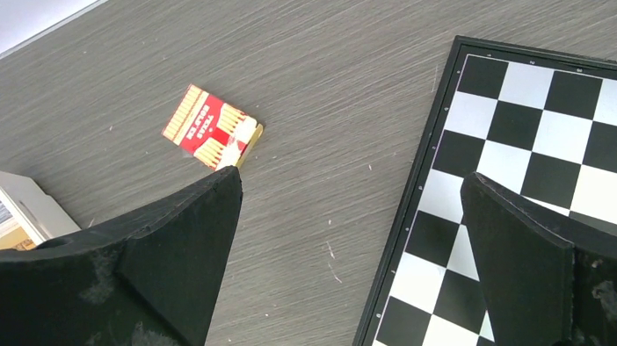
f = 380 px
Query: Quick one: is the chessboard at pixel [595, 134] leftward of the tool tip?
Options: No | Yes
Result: No
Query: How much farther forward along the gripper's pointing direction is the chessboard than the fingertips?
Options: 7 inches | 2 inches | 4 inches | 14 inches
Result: 4 inches
